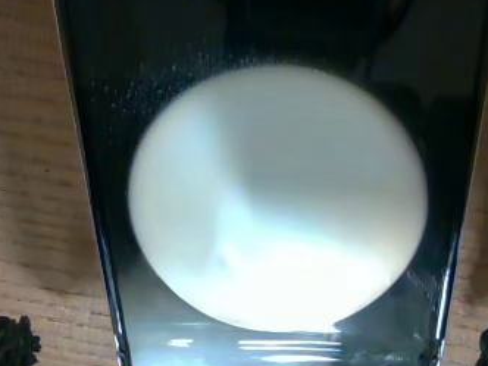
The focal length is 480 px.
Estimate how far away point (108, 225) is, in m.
0.092
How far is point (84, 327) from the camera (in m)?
0.112
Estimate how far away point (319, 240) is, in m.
0.090
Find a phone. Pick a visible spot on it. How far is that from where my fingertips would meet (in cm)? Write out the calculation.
Where the fingertips would meet: pixel (251, 347), depth ≈ 9.5 cm
Phone: pixel (277, 55), depth ≈ 7.9 cm
Forward = object depth - fingertip depth = 7.9 - 9.5 = -1.6 cm
Right of the fingertips ≈ 0.4 cm
Down from the fingertips ≈ -5.4 cm
Total distance = sqrt(forward^2 + right^2 + down^2) = sqrt((-1.6)^2 + 0.4^2 + (-5.4)^2) = 5.6 cm
